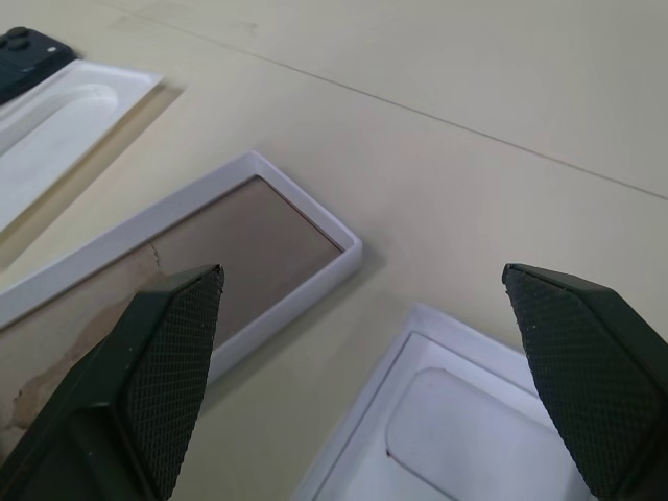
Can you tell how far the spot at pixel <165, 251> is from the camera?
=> about 20.6 centimetres
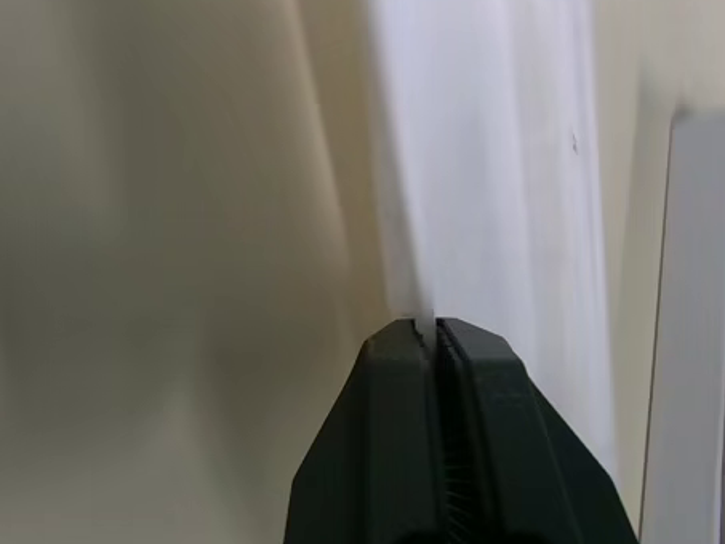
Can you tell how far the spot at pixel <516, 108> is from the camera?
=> about 14.4 centimetres
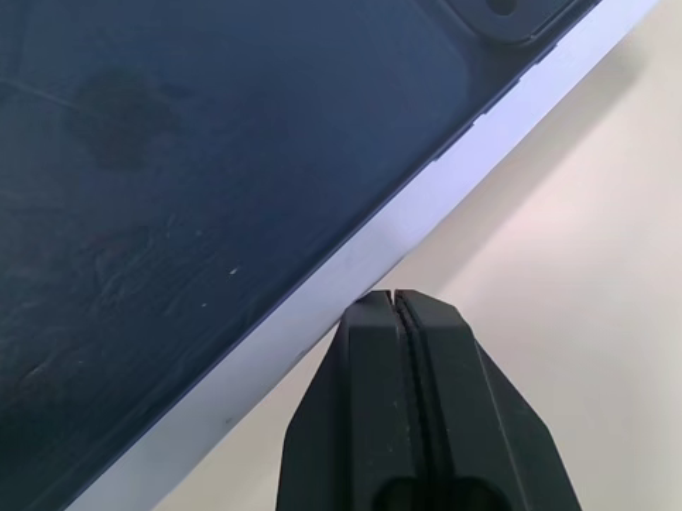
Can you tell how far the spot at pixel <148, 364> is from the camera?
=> about 8.5 centimetres
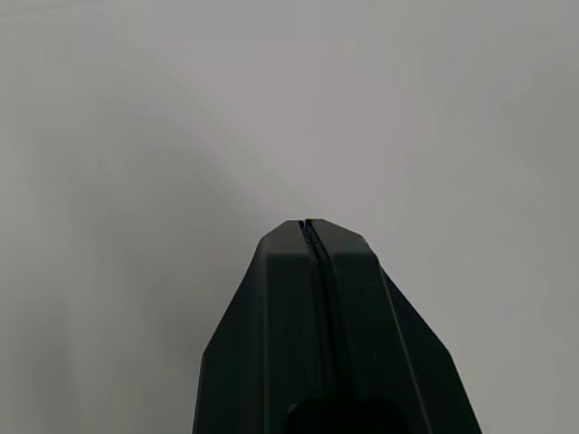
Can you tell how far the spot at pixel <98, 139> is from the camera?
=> about 16.8 centimetres
